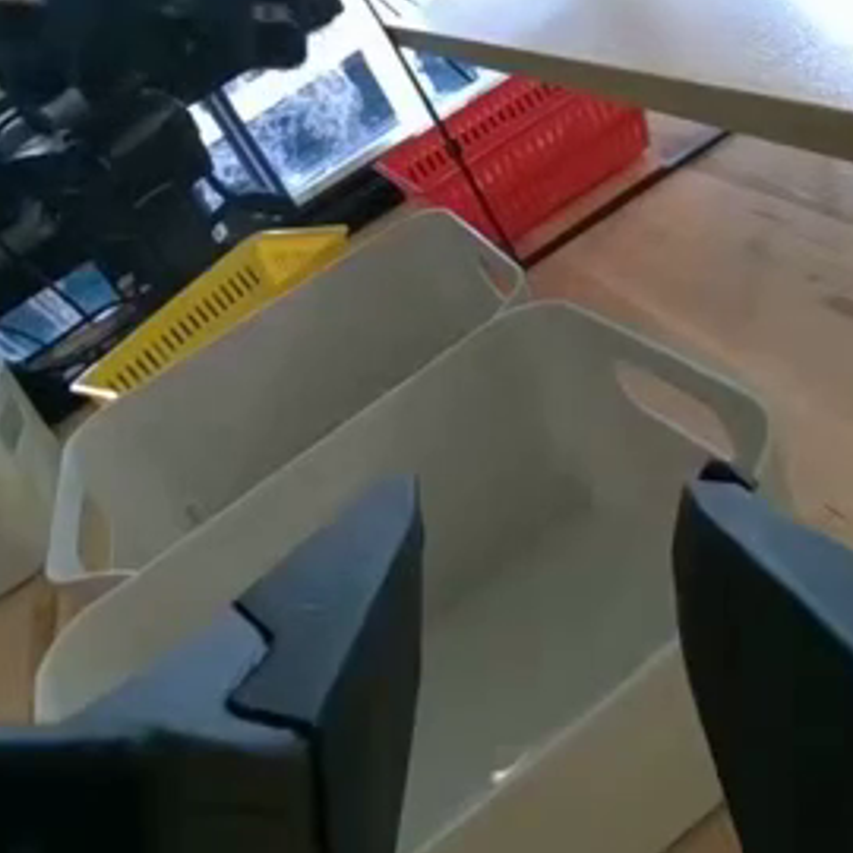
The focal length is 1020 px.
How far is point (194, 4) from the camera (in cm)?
58.2
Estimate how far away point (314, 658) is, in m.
0.065
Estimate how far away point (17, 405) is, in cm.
59.6
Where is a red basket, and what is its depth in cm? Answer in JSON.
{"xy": [548, 140], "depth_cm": 58.2}
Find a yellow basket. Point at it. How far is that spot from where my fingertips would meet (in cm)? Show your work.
Where the fingertips would meet: pixel (554, 514), depth: about 10.9 cm
Yellow basket: pixel (266, 266), depth: about 62.6 cm
Forward = object depth - fingertip depth = 62.6 - 10.9 = 51.7 cm
Right of the fingertips: about -12.6 cm
Down from the fingertips: about -6.3 cm
Straight-line distance = sqrt(forward^2 + right^2 + down^2) = sqrt(51.7^2 + (-12.6)^2 + (-6.3)^2) = 53.6 cm
